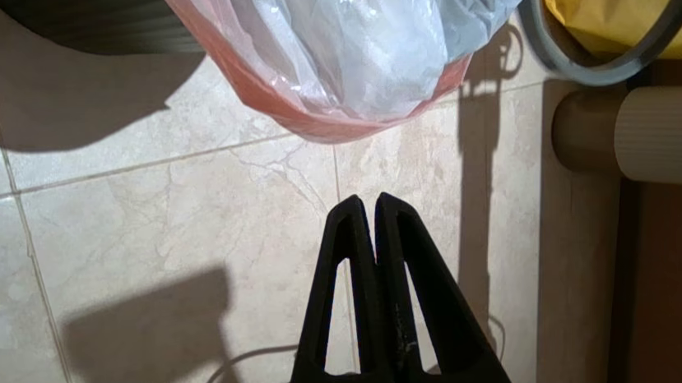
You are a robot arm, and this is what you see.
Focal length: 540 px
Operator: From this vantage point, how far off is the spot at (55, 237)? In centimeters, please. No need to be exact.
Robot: approximately 38 cm
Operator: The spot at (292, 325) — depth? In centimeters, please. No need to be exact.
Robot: approximately 55 cm
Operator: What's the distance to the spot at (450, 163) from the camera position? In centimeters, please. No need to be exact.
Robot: approximately 72 cm
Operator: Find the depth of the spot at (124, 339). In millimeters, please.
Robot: approximately 416 mm
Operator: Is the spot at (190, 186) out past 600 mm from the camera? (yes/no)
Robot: no
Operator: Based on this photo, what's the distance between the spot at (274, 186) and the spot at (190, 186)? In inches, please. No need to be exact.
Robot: approximately 4 in
